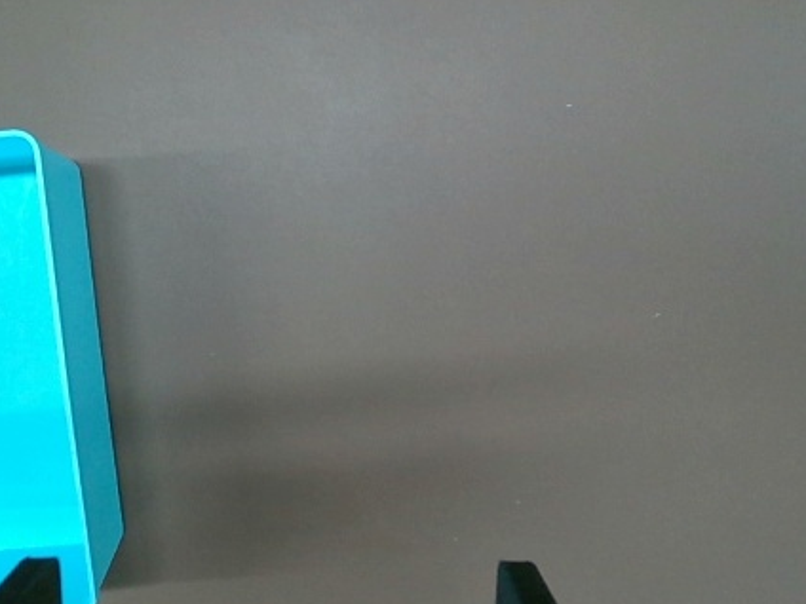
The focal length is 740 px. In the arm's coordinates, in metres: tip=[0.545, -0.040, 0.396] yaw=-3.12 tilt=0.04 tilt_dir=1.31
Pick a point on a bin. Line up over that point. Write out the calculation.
Bin: pixel (88, 380)
Spot straight below the gripper: (318, 334)
Offset right in the image ≈ -0.127 m
Offset up in the image ≈ -0.014 m
Image right, in the arm's axes = (cos(yaw), sin(yaw)) = (cos(-3.12), sin(-3.12)) = (-1.000, -0.022)
Image up, in the arm's axes = (-sin(yaw), cos(yaw)) = (0.022, -1.000)
Move = offset right × image right + offset up × image up = -0.127 × (-1.000, -0.022) + (-0.014) × (0.022, -1.000) = (0.127, 0.017) m
Target = tip + move = (0.545, -0.040) + (0.127, 0.017) = (0.672, -0.023) m
Length of the move = √(0.127² + 0.017²) = 0.128 m
Lined up to begin with (within 0.02 m)? 0.128 ≥ 0.02, so no
